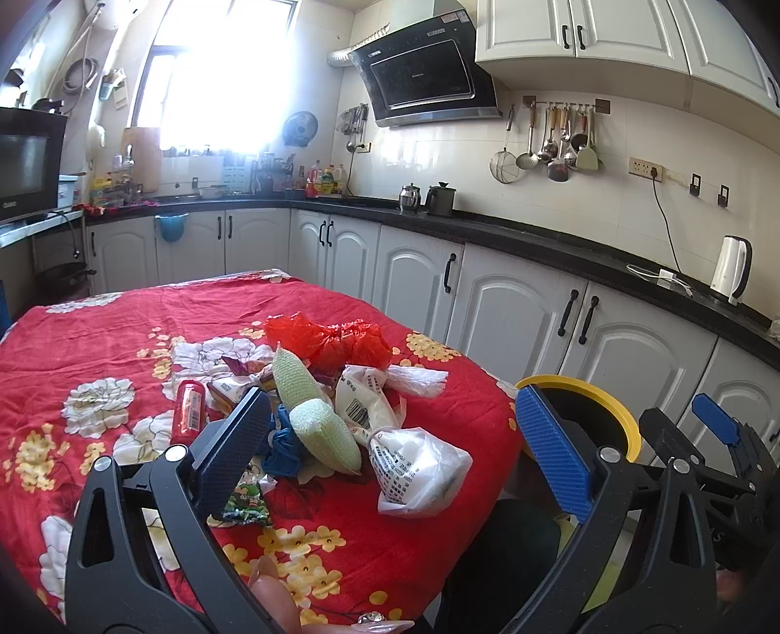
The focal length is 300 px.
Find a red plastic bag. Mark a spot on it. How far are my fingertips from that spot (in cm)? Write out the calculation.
Where the fingertips would meet: pixel (389, 388), depth ≈ 13.1 cm
Red plastic bag: pixel (332, 337), depth ≈ 32.0 cm
Ahead = object depth − fingertip depth = 32.0 − 13.1 = 18.9 cm
Right of the fingertips ≈ -6.2 cm
Down from the fingertips ≈ -0.6 cm
Total distance = √(ahead² + right² + down²) = √(18.9² + (-6.2)² + (-0.6)²) = 19.9 cm
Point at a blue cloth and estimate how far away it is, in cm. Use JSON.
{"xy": [283, 446], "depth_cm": 22.4}
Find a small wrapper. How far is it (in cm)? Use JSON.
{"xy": [244, 503], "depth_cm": 16.9}
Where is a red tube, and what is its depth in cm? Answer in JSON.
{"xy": [188, 407], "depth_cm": 23.6}
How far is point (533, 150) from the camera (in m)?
1.123
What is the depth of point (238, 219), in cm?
149.1
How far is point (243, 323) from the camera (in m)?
0.474
